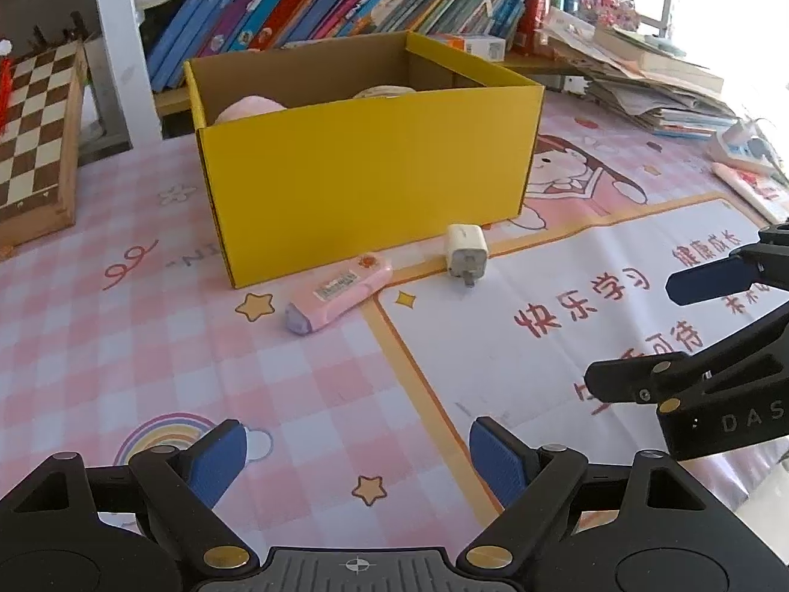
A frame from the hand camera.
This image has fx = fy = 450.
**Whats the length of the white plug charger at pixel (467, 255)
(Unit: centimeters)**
4.2 cm, roughly.

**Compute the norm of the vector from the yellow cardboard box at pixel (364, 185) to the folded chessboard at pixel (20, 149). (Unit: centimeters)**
I'd say 36.8 cm.

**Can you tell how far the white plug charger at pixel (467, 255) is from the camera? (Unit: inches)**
Close to 11.3 in.

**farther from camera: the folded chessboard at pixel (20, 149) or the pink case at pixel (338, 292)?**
The more distant is the folded chessboard.

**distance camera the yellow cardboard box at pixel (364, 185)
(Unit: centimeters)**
27.8 cm or so.

